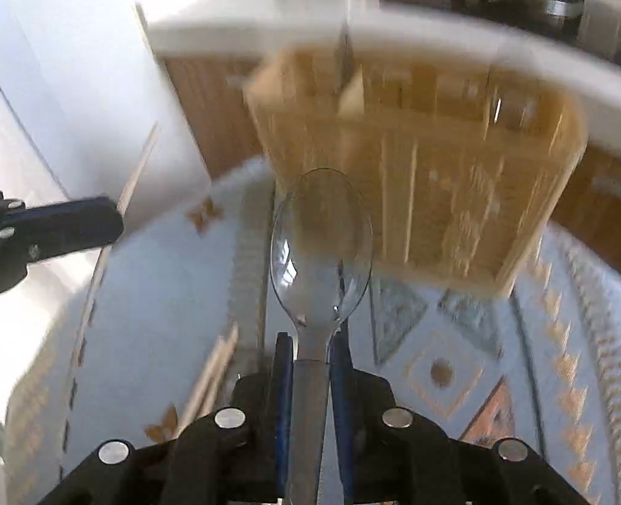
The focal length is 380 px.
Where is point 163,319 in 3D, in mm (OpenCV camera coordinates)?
(-123, 55, 294)

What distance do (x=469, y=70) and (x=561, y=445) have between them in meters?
0.251

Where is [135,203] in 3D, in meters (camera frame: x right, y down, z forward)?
(-0.310, -0.087, 0.613)

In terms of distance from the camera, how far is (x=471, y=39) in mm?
298

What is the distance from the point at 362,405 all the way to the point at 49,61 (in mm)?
552

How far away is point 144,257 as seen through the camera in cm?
33.7

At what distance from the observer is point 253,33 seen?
39.5 centimetres

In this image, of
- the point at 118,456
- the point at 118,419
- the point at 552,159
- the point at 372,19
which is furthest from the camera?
the point at 372,19

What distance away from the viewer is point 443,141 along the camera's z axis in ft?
0.558

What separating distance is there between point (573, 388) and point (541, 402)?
0.097ft

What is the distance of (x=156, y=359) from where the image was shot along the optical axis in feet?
0.897

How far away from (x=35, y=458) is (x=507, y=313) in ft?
1.365

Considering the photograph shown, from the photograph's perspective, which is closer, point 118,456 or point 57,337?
point 118,456

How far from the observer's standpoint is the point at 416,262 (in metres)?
0.264

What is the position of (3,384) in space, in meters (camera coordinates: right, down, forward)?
(-0.596, 0.254, 0.514)

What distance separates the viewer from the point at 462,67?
0.194 meters

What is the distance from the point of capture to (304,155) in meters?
0.220

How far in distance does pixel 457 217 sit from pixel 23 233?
220mm

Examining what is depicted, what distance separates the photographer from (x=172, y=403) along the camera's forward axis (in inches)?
9.86

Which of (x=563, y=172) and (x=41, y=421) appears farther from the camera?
(x=41, y=421)

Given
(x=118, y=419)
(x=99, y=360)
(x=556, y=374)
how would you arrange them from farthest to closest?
(x=99, y=360)
(x=118, y=419)
(x=556, y=374)

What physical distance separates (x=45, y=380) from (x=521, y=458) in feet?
1.212
